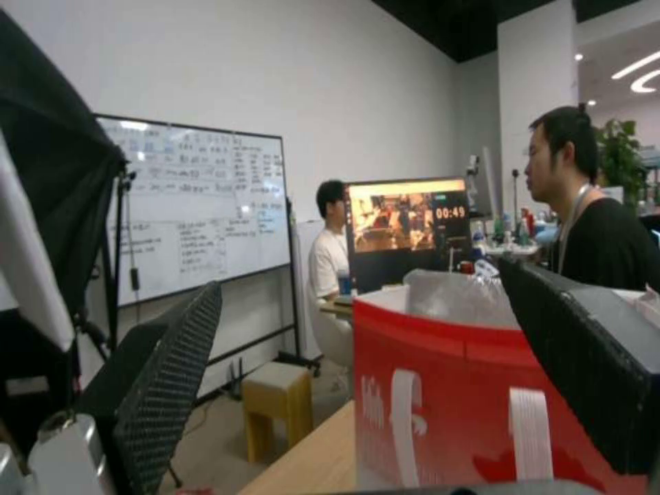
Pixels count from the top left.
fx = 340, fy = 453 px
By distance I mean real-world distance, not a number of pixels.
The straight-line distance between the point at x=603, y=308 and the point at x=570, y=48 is 6.0 meters.
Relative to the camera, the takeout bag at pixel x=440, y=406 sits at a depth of 0.3 meters.
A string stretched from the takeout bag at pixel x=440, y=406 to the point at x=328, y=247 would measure 1.9 meters.
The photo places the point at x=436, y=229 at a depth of 1.5 meters.
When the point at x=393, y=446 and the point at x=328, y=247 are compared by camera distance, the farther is the point at x=328, y=247.
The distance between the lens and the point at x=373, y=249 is 1.5 meters.
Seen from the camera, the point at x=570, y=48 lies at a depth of 4.6 meters.
